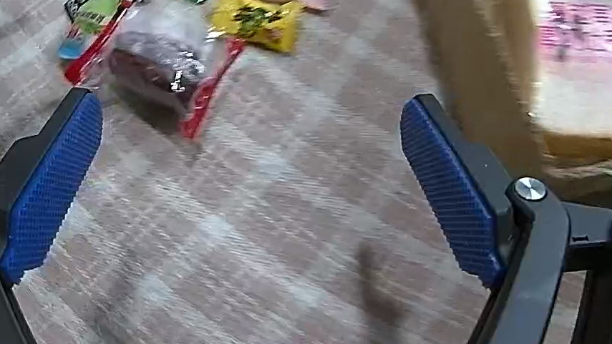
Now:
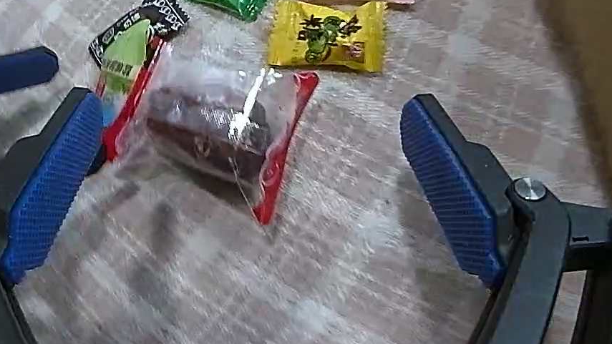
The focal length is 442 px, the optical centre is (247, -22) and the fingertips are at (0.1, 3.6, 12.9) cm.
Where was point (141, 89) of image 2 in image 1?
[108, 34]
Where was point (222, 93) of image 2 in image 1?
[173, 40]
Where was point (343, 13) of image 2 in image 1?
[271, 7]
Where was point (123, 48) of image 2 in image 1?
[97, 5]
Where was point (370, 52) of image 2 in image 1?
[286, 37]
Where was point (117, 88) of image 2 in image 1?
[89, 31]
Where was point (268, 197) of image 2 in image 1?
[194, 119]
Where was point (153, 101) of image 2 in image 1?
[119, 39]
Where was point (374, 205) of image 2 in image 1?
[274, 148]
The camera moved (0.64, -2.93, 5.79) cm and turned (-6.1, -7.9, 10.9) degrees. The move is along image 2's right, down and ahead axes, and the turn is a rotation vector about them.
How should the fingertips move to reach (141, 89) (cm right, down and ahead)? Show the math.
Match in image 1: (108, 34)
Lens distortion: small
With the camera's turn undone = (108, 34) rotated by (6.1, 7.9, -10.9) degrees = (181, 4)
Parallax in y = 4 - 89 = -85 px
Pixels from centre = 4 - (-22) = 26 px
Depth = (focal length · move down - pixels from centre · move ahead) / parallax = (442 · (-2.93) - 26 · 5.79) / (-85) = (-1295.06 - 150.54) / (-85) = -1445.6 / (-85) = 17.0 cm
Right of the camera ≈ -4.3 cm
Down from the camera ≈ 4.5 cm
From the fingertips = (right, down, depth) - fingertips = (-4.3, 4.5, 17.0) - (0.1, 3.6, 12.9) = (-4.4, 0.9, 4.1) cm
Between the fingers? no
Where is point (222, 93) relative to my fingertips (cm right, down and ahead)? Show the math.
Match in image 1: (173, 40)
Lens distortion: small
With the camera's turn undone = (173, 40) rotated by (6.1, 7.9, -10.9) degrees = (243, -1)
Parallax in y = -1 - 93 = -94 px
Pixels from centre = -1 - (-22) = 21 px
Depth = (focal length · move down - pixels from centre · move ahead) / parallax = (442 · (-2.93) - 21 · 5.79) / (-94) = (-1295.06 - 121.59) / (-94) = -1416.65 / (-94) = 15.1 cm
Right of the camera = (x - centre x) · depth / focal length = (222 - 247) · 15.1 / 442 = -0.9 cm
Down from the camera = (y - centre y) · depth / focal length = (93 - (-22)) · 15.1 / 442 = 3.9 cm
From the fingertips = (right, down, depth) - fingertips = (-0.9, 3.9, 15.1) - (0.1, 3.6, 12.9) = (-1.0, 0.3, 2.2) cm
Between the fingers? no
